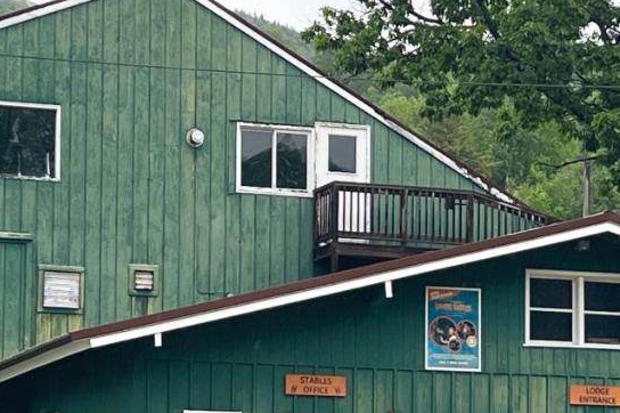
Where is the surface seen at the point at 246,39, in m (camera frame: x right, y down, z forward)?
(-1.05, -2.76, 33.80)

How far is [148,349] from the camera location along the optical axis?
1051 inches

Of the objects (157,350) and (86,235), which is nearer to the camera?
(157,350)

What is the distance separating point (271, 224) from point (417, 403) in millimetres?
6340

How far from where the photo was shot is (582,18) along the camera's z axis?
133 feet

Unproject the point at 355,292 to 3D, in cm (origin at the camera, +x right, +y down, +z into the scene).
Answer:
(61, 116, 2756)

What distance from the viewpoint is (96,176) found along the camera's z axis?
106 ft

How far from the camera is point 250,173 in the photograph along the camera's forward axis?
3345cm

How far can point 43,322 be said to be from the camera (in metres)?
31.7

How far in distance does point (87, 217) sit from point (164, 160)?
1.61 m

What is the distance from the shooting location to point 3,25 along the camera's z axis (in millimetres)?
32095

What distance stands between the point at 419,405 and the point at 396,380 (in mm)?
478

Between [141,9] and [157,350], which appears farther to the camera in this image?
[141,9]

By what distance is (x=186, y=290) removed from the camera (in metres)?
32.8

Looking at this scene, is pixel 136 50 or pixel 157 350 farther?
pixel 136 50

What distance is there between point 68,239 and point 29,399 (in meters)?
2.83

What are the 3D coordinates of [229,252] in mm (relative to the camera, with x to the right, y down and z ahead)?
(-1300, 747, 33018)

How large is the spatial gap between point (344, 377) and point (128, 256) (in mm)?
6122

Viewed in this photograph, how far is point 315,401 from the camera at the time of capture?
27.5 meters

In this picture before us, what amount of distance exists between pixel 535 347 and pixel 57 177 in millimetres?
8344

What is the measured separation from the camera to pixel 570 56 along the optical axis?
4079 centimetres
